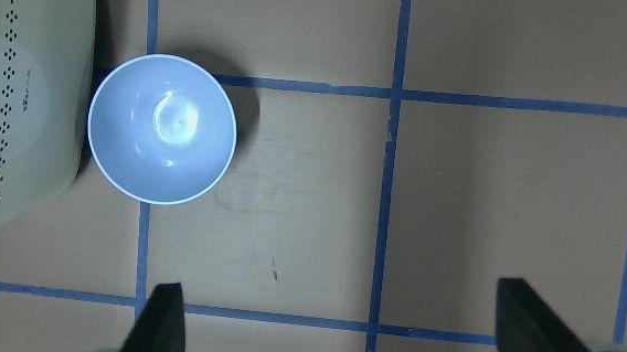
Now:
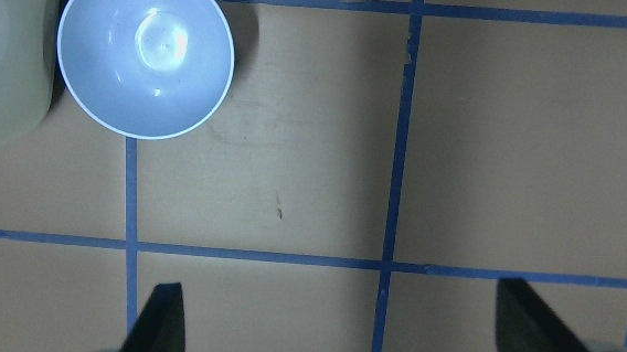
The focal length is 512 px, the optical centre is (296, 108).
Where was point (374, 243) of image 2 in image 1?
[361, 305]
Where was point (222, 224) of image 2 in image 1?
[222, 284]
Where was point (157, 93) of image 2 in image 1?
[169, 163]
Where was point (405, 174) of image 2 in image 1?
[389, 241]
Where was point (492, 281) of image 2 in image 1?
[473, 346]
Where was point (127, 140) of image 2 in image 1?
[141, 205]
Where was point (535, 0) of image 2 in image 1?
[499, 88]
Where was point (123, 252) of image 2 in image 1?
[131, 308]
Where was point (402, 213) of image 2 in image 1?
[387, 278]
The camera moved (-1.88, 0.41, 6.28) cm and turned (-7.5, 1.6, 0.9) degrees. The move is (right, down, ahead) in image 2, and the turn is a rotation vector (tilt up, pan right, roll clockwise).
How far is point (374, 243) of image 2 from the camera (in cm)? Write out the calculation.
In image 1: (361, 305)
Lens distortion: small
Corrected for the turn = (361, 305) rotated by (7.5, -1.6, -0.9) degrees = (347, 230)
Disparity in x = 347 − 374 = -27 px
Pixels from centre = 347 − 296 = 51 px
Depth = (focal length × move right − pixels from centre × move ahead) ÷ disparity = (512 × (-1.88) − 51 × 6.28) ÷ (-27) = (-962.56 − 320.28) ÷ (-27) = -1282.84 ÷ (-27) = 47.5 cm
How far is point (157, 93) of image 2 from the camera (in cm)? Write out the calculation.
In image 1: (169, 163)
Lens distortion: small
Corrected for the turn = (169, 163) rotated by (7.5, -1.6, -0.9) degrees = (155, 98)
Disparity in y = 98 − 93 = 5 px, too small to triangulate
Estimated depth ≈ 44.0 cm
